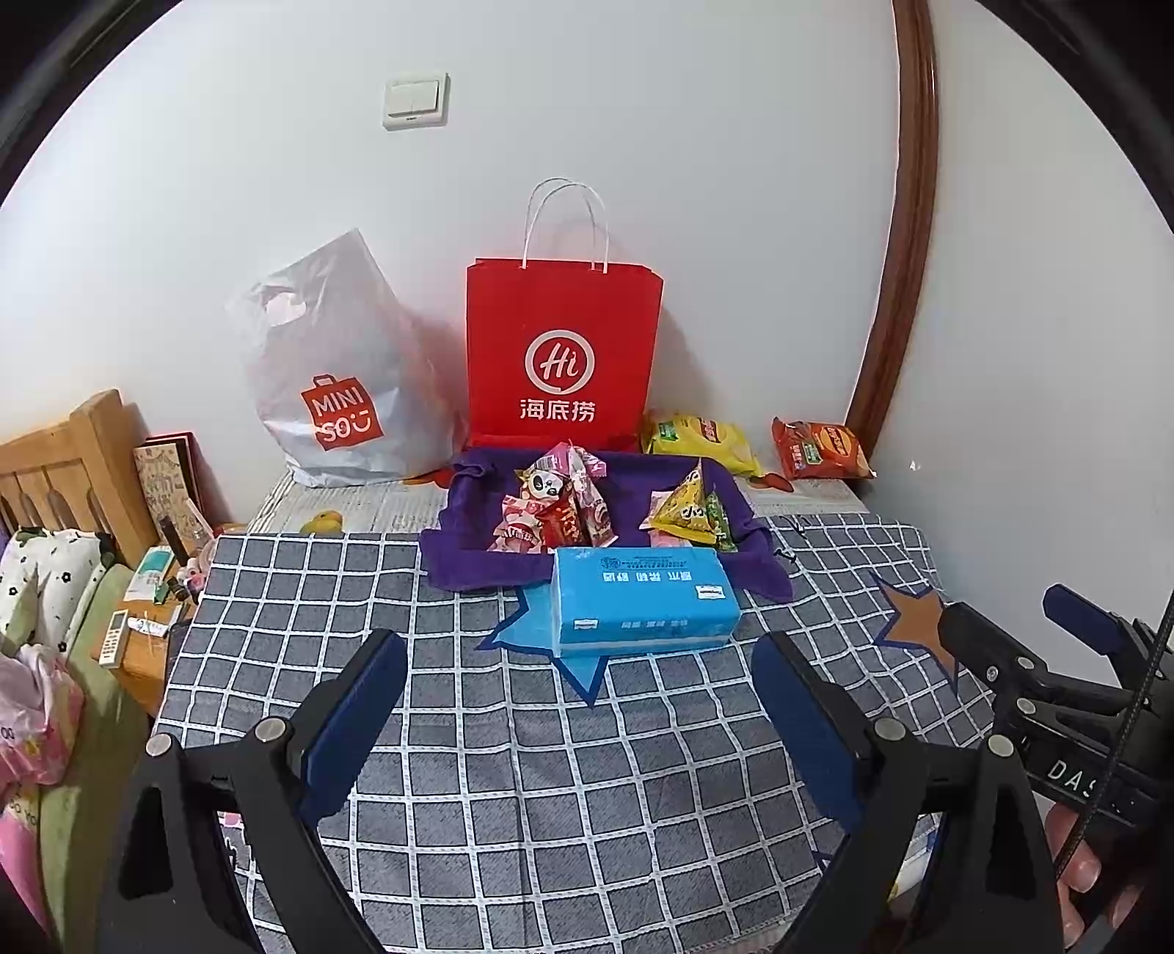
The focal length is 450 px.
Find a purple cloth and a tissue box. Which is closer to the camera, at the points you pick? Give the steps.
Purple cloth: pixel (454, 555), depth ~ 40.9 cm
Tissue box: pixel (617, 601), depth ~ 35.6 cm
Comparison: 35.6 < 40.9
Answer: tissue box
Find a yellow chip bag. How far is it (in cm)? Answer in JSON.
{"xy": [682, 435], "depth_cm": 63.6}
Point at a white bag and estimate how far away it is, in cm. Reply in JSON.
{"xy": [344, 389], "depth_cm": 45.9}
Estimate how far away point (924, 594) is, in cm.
45.6
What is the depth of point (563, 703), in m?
0.336
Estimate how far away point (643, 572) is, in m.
0.381
